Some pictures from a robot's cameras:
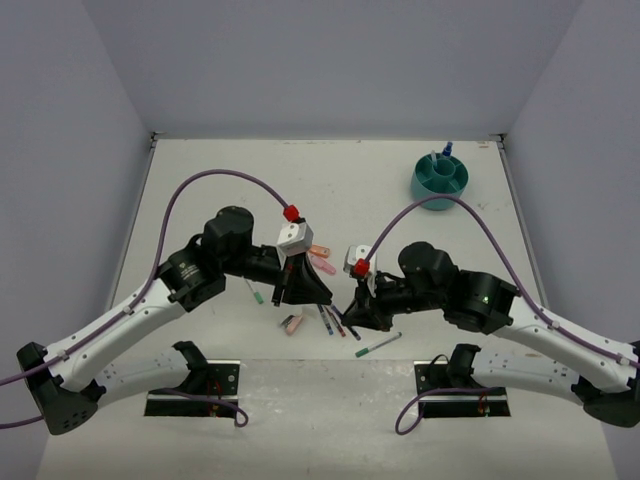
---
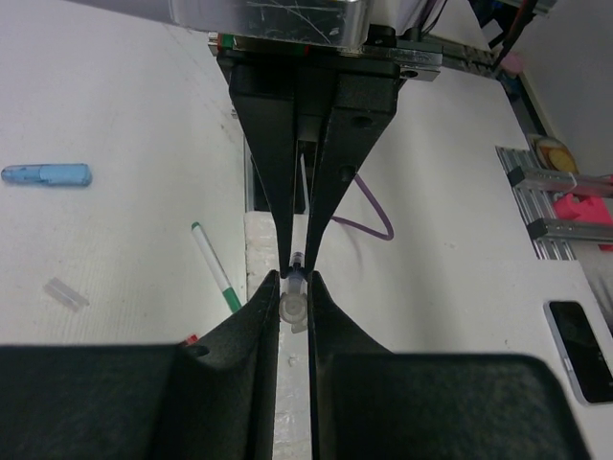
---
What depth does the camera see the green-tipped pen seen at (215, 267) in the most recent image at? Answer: ~442 mm
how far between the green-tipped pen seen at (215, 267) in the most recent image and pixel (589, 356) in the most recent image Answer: ~573 mm
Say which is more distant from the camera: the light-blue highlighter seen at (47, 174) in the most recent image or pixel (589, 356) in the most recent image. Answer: pixel (589, 356) in the most recent image
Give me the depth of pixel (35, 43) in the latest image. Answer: ~507 mm
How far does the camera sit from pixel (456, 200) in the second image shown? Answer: ~641 mm
